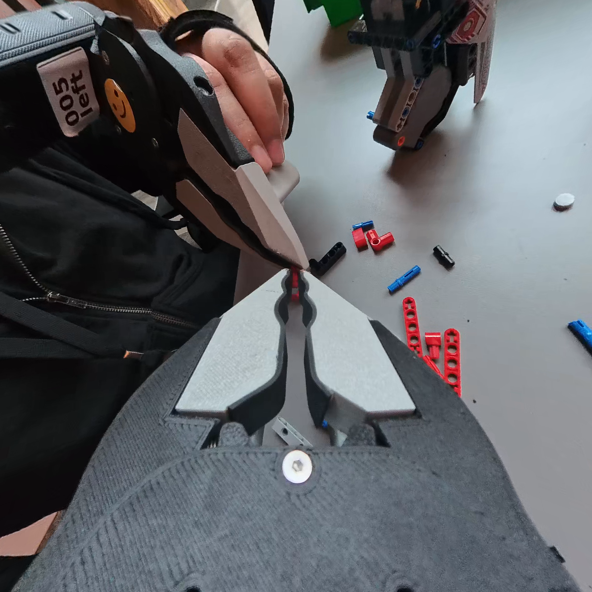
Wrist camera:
- The black pin at (443, 256) is it farther from camera than the spot at (573, 412)?
- yes
- dist the black beam at (330, 257) to the black pin at (443, 256)?
- 7.8 centimeters
- How far away from the viewer does the blue pin at (404, 278) sit?
- 16.6 centimeters
- For my depth test, please say which of the spot at (332, 226) and the spot at (252, 424) is the farther object.
- the spot at (332, 226)
- please estimate depth for the black beam at (330, 257)
- 19.8 centimeters
- Find the depth of the spot at (131, 197).
- 30.9 centimeters
- Estimate depth: the spot at (365, 275).
- 18.8 centimeters
